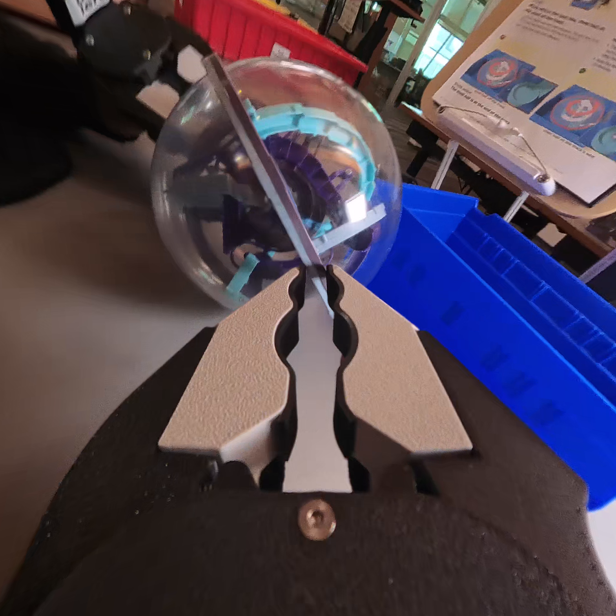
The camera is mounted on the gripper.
the spot at pixel column 596, row 456 range from camera:
19.3 centimetres.
lens-to-pale table at column 23, row 288 distance:
20.1 centimetres.
the blue bin at column 513, row 328 ↔ the instruction board at column 578, row 76 distance:
38.8 centimetres.
